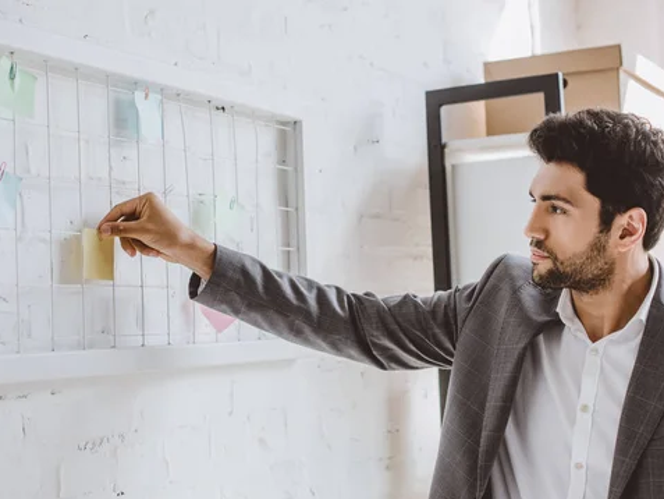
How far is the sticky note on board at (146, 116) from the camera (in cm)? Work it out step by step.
Opposite edges: (147, 89), (149, 142)
True size: about 7.7 cm
Size in the image = sqrt((149 - 147)^2 + (142 - 89)^2) = 53 px
Focal length: about 970 px
Distance from the camera = focal length * true size / size in the image = 970 * 7.7 / 53 = 140.9 cm
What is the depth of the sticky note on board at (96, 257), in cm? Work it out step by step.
Opposite edges: (95, 228), (95, 280)
True size: about 7.0 cm
Size in the image = 280 - 228 = 52 px
Distance from the camera = focal length * true size / size in the image = 970 * 7.0 / 52 = 130.6 cm
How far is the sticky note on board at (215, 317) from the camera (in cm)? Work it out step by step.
Opposite edges: (199, 306), (235, 321)
True size: about 6.2 cm
Size in the image = sqrt((235 - 199)^2 + (321 - 306)^2) = 39 px
Distance from the camera = focal length * true size / size in the image = 970 * 6.2 / 39 = 154.2 cm
